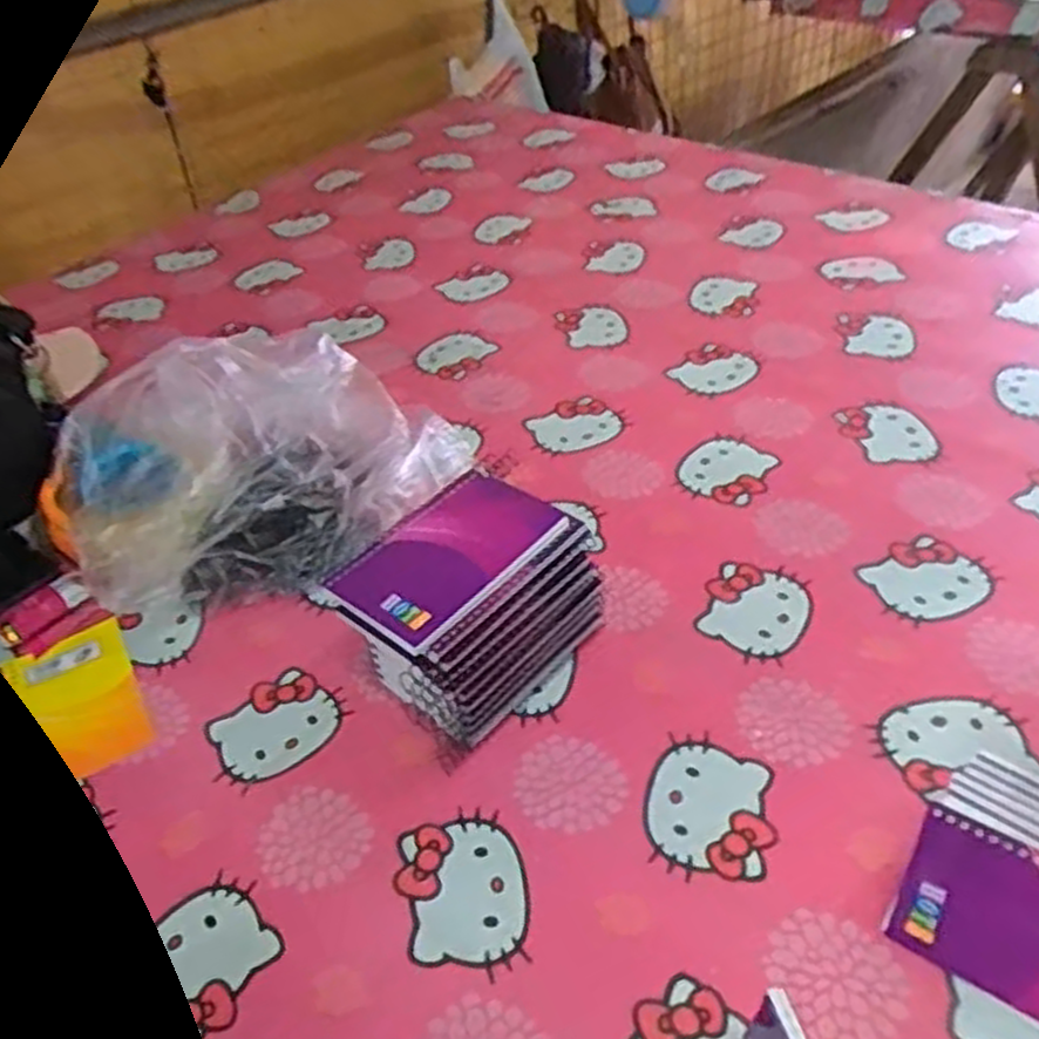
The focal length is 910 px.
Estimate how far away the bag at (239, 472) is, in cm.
73.7
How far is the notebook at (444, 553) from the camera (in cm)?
54.6
